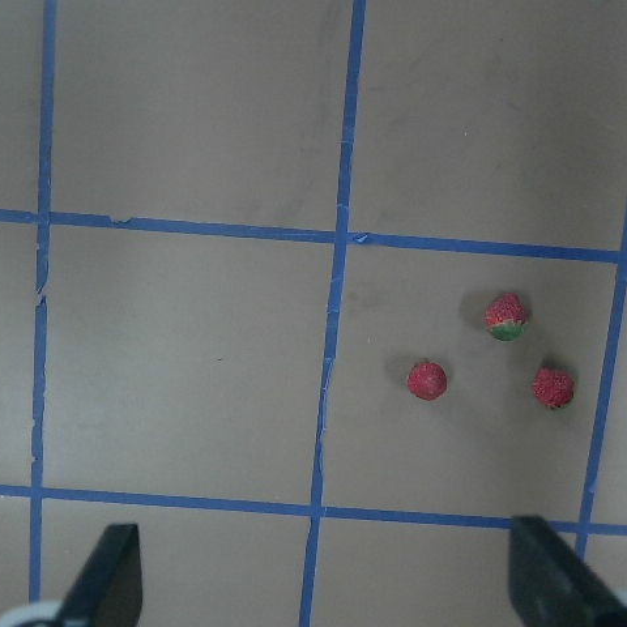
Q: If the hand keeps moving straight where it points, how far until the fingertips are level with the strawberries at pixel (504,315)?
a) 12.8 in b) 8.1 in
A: a) 12.8 in
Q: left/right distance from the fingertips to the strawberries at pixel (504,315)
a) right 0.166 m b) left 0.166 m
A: a) right 0.166 m
